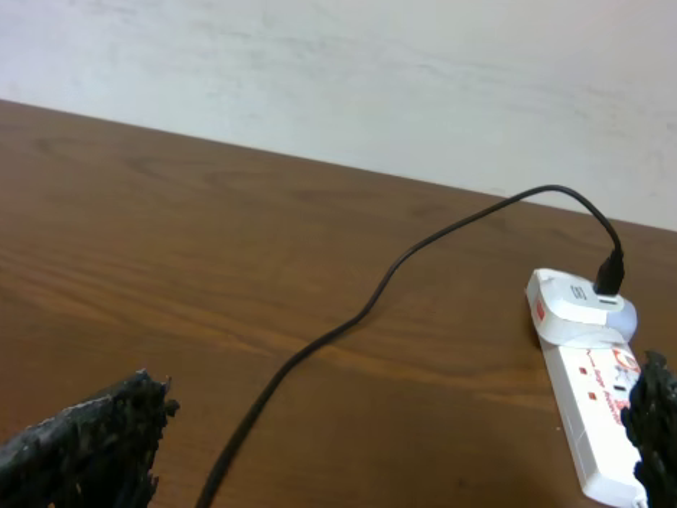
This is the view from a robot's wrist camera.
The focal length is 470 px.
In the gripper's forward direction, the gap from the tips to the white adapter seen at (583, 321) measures 206 mm.
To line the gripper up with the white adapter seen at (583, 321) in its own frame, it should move 138 mm right and 113 mm down.
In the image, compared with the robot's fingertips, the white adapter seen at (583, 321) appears higher.
